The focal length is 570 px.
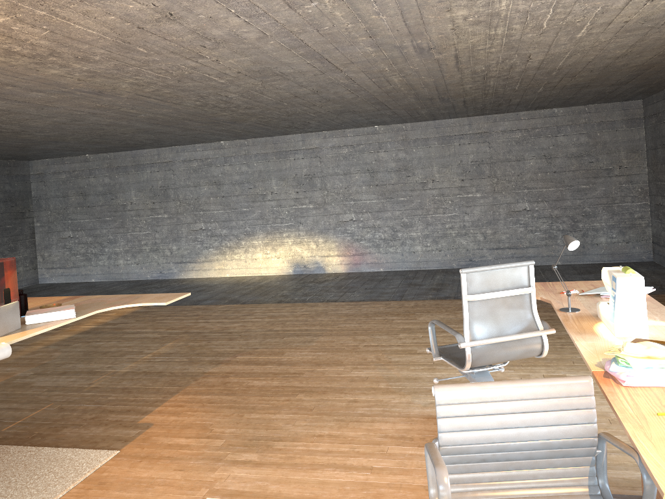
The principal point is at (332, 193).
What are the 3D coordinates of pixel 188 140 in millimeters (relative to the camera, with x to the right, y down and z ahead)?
(-2555, -954, 10180)

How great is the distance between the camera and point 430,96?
23.2 ft

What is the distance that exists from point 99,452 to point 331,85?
3.80 m

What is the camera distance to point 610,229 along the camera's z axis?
368 inches

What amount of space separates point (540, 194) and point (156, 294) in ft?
23.1

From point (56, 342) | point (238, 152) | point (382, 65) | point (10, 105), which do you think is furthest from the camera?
point (238, 152)

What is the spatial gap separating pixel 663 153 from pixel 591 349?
7116mm

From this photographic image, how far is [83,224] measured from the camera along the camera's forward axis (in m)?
11.8

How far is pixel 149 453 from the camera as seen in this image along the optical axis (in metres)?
3.40

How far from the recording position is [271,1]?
3.10 m

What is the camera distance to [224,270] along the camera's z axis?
11052mm

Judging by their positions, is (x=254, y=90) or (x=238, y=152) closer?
(x=254, y=90)

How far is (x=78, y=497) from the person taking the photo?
2.94 metres

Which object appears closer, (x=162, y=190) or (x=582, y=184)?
(x=582, y=184)

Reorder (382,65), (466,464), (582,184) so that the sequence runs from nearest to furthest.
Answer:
(466,464), (382,65), (582,184)

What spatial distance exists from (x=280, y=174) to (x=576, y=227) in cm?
523

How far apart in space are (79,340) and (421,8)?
207 inches

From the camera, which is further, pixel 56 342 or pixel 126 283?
pixel 126 283

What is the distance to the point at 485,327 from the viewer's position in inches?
120

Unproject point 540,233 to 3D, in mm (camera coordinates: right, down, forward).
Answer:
(3491, 667, 9614)

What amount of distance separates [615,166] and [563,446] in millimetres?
8595

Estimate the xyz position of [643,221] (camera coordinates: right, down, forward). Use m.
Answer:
(5.01, 0.45, 9.22)

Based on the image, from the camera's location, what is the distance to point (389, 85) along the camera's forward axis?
6.04 meters
